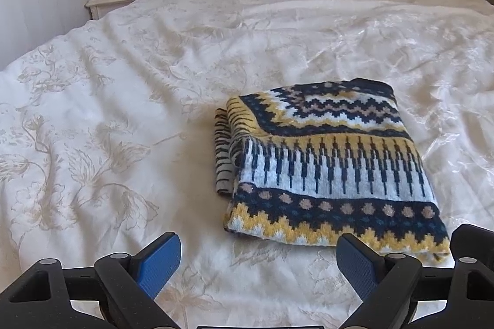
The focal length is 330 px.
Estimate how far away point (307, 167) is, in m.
0.286
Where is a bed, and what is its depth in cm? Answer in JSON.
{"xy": [88, 135], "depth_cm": 39.8}
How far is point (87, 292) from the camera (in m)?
0.083
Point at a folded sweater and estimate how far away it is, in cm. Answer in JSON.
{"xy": [329, 170], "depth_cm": 28.5}
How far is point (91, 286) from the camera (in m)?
0.083
